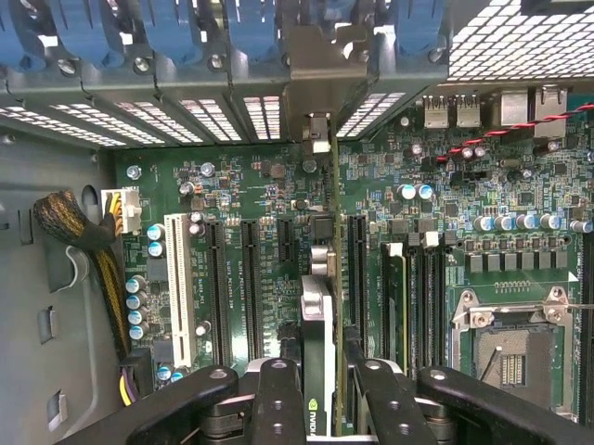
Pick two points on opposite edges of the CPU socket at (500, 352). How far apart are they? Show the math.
True size ~ 7.6 cm
Edges: (451, 352), (571, 352)
Size in the image = 571 - 451 = 120 px
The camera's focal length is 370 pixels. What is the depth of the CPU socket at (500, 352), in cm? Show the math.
Depth = focal length * true size / size in the image = 370 * 7.6 / 120 = 23.4 cm
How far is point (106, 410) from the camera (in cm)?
19.7
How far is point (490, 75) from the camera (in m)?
0.168
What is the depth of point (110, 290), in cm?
19.9
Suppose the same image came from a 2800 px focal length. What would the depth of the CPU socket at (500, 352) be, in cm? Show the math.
Depth = focal length * true size / size in the image = 2800 * 7.6 / 120 = 177.3 cm
